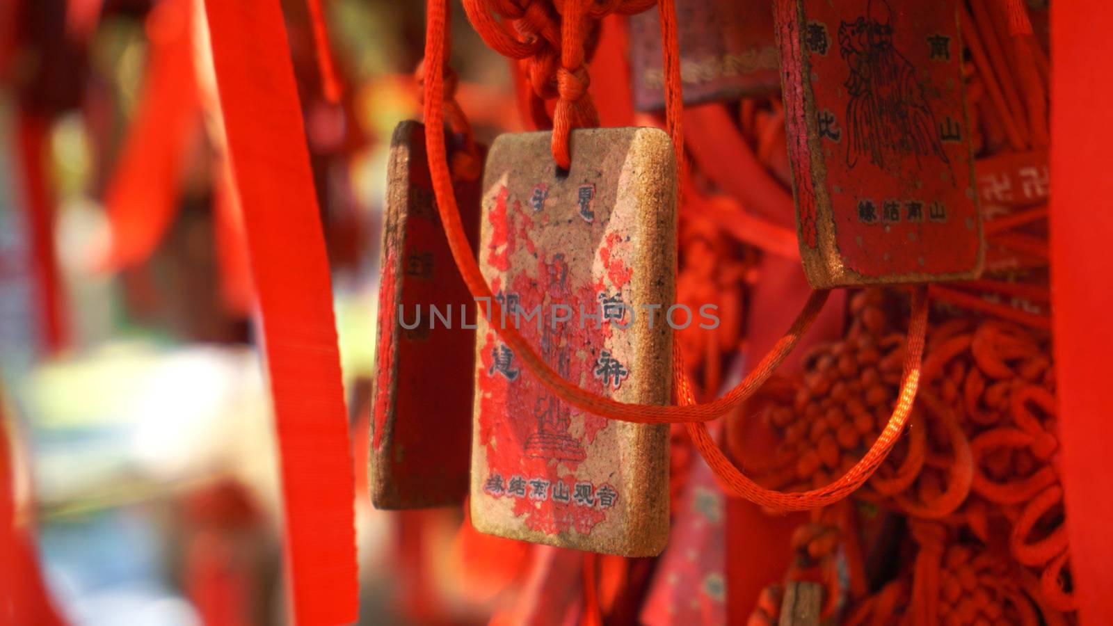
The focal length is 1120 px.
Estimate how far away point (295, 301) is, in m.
0.264
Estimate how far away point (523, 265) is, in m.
0.231
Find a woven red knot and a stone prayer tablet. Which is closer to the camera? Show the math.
Woven red knot: at (862, 414), depth ≈ 27.8 cm
Stone prayer tablet: at (584, 332), depth ≈ 22.2 cm
Comparison: 22.2 < 27.8
Answer: stone prayer tablet
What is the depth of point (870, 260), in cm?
22.5
